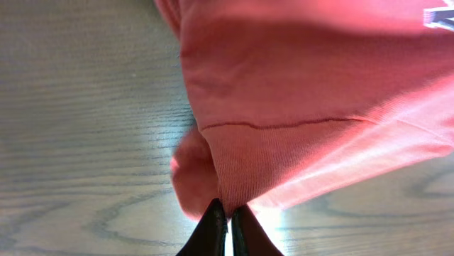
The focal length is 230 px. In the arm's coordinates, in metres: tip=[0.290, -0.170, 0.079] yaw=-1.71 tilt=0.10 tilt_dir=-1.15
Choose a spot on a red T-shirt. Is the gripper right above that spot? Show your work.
Red T-shirt: at (305, 107)
Going straight down, the gripper lands at: (217, 126)
Gap right in the picture ≈ 0.062 m
Gap up in the picture ≈ 0.018 m
Picture right, in the arm's axes = (cos(yaw), sin(yaw)) = (cos(-1.71), sin(-1.71)) = (-0.139, -0.990)
Picture up, in the arm's axes = (-sin(yaw), cos(yaw)) = (0.990, -0.139)
Move = gap right · picture right + gap up · picture up = 0.062 · (-0.139, -0.990) + 0.018 · (0.990, -0.139) = (0.009, -0.064) m
Goal = tip + move = (0.290, -0.170) + (0.009, -0.064) = (0.299, -0.234) m
Distance to move = √(0.009² + (-0.064)²) = 0.065 m
Lined up (within 0.02 m)? 0.065 ≥ 0.02, so no
